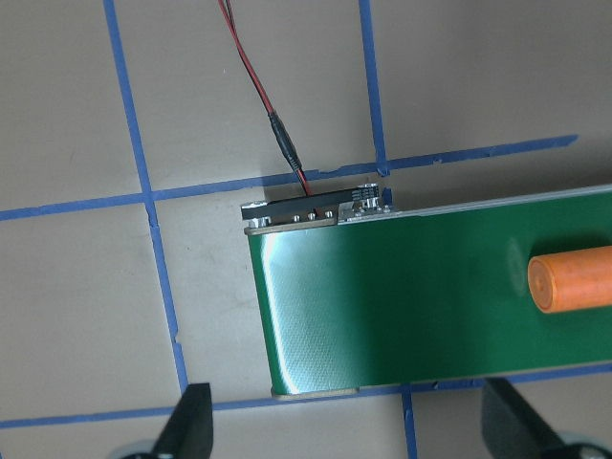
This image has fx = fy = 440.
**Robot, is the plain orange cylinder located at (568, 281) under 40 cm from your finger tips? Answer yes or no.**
yes

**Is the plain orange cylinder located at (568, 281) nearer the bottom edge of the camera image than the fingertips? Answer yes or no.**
no

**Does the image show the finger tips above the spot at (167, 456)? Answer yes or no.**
yes

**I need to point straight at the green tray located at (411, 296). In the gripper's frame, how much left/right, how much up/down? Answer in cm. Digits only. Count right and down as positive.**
[7.5, 2.5]

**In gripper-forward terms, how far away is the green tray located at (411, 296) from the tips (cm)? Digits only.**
22.5

